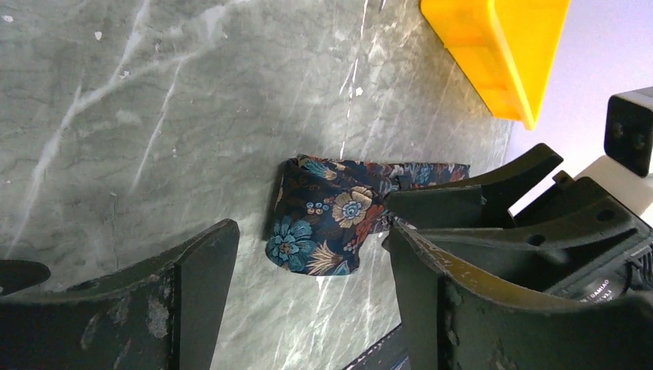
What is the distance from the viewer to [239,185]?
0.584 feet

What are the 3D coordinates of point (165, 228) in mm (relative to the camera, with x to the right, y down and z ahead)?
(-73, 19, 151)

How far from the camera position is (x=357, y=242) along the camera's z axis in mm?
189

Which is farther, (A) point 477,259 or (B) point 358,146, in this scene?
(B) point 358,146

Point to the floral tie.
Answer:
[324, 223]

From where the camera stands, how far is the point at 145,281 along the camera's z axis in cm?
7.9

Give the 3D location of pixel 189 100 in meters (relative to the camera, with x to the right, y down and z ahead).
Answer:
(-0.060, -0.038, 0.146)

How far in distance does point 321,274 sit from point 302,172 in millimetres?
55

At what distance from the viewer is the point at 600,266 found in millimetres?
166

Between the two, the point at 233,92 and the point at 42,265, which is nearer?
the point at 42,265

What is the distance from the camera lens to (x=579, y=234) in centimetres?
16.5

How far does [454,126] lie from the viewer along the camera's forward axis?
1.361 feet

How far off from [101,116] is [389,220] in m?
0.235

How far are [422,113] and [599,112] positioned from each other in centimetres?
54.8

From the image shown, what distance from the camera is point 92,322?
0.057 metres

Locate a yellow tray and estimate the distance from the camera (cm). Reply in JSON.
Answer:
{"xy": [493, 54], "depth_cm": 29.4}

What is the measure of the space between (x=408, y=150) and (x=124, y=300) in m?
0.296

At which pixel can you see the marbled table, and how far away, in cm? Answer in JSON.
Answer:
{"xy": [155, 115], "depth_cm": 13.6}

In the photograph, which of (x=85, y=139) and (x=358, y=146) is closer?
(x=85, y=139)

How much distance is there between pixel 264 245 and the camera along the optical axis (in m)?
0.203
